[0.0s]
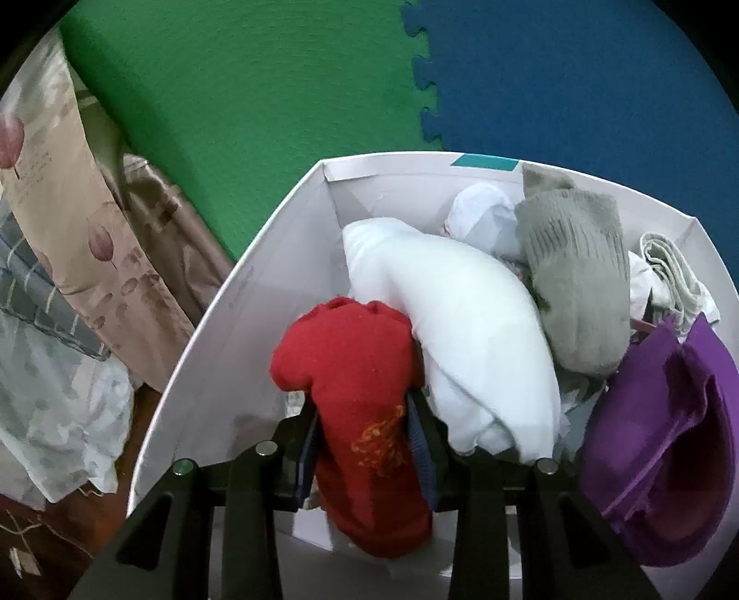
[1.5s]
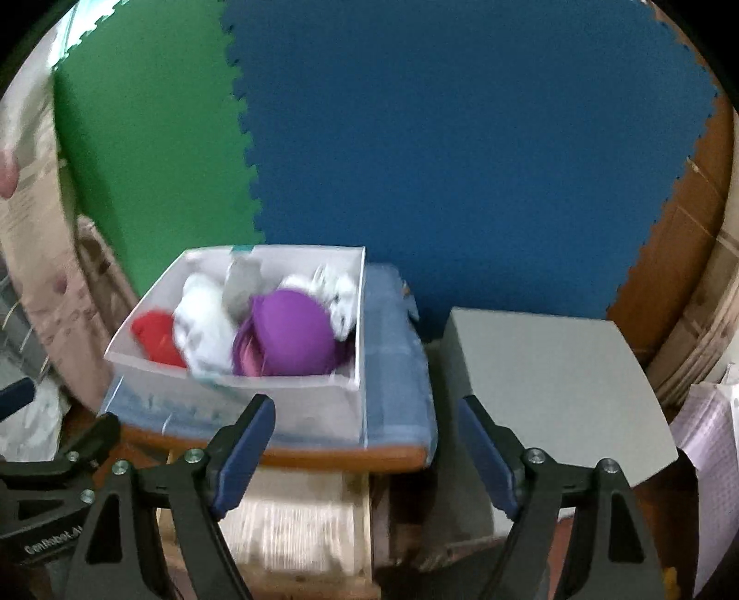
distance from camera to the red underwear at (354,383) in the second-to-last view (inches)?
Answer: 3.9 inches.
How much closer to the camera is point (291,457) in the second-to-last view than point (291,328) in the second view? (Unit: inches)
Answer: 6.9 inches.
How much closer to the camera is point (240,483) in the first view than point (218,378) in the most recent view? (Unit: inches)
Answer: 6.0 inches.
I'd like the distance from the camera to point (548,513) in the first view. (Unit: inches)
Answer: 1.8 inches.
